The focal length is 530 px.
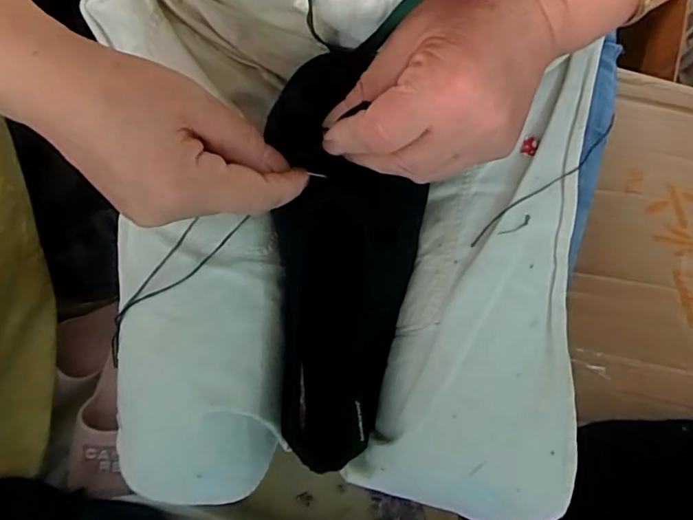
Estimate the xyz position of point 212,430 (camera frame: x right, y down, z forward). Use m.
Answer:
(-0.078, 0.100, 0.309)

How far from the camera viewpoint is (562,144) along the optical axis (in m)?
0.35

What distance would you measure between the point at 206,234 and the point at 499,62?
195 millimetres

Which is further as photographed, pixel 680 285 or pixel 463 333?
pixel 680 285

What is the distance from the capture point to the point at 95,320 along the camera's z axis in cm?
73.8

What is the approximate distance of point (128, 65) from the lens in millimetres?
236

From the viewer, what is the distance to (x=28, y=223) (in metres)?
0.61

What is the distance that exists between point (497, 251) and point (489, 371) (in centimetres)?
7.2

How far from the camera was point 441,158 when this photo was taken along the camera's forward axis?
0.25 m

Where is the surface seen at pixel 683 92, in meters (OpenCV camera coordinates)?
(0.329, -0.164, 0.515)

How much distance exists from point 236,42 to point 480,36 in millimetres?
179

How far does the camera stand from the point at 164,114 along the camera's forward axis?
237mm

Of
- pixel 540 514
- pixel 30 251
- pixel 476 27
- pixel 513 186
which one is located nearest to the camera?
pixel 476 27

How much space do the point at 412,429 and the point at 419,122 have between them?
0.18m

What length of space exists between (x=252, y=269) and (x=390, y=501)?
0.53 metres

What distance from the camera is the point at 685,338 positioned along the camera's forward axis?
0.46m

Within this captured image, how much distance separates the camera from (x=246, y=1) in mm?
283

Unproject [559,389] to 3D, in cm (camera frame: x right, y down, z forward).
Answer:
(12.7, 7.7, 31.3)

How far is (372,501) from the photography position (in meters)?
0.72

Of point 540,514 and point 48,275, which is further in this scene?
point 48,275

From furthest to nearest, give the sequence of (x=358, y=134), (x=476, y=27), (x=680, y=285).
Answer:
(x=680, y=285), (x=358, y=134), (x=476, y=27)

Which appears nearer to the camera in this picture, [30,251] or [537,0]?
[537,0]

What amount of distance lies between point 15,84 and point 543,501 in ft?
1.11
